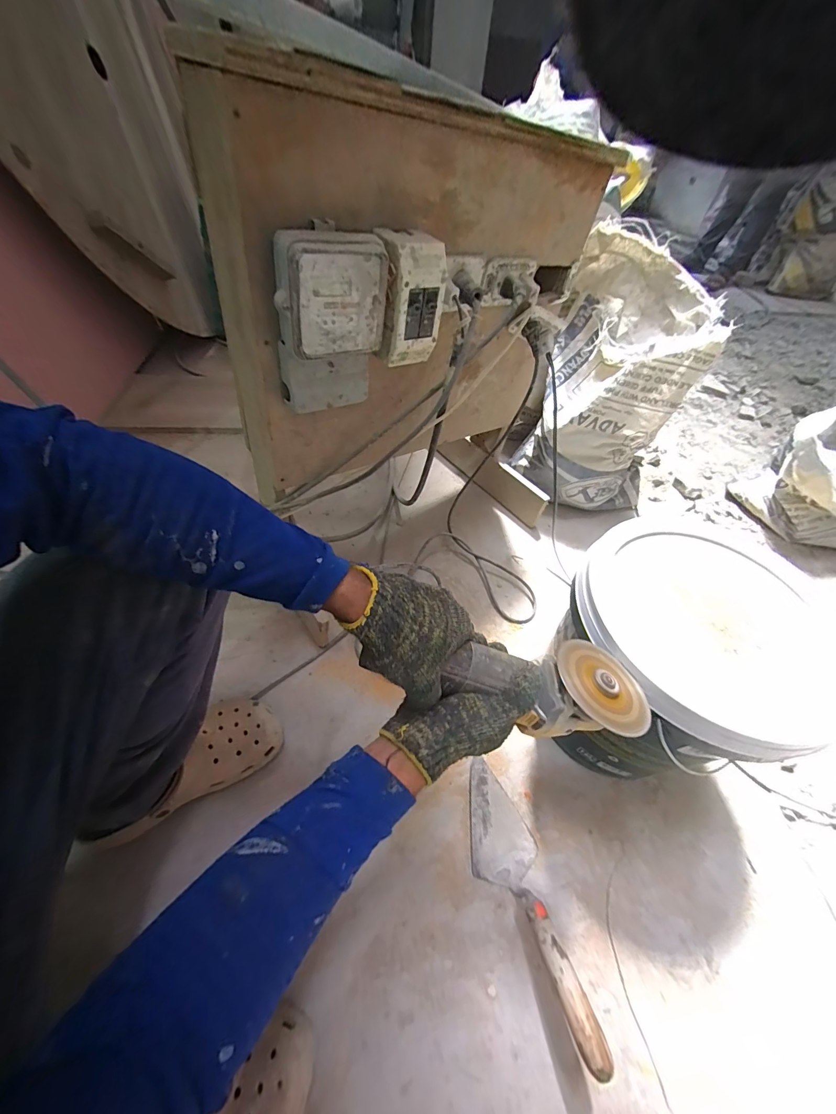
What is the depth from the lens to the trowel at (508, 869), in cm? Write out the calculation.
Opposite edges: (481, 759), (597, 1080)
True size across the view ≈ 45.4 cm
Size in the image = √((597 − 481)² + (1080 − 759)²) = 341 px
Focal length ≈ 390 px
Depth = focal length × true size ÷ size in the image = 390 × 45.4 ÷ 341 = 51.9 cm
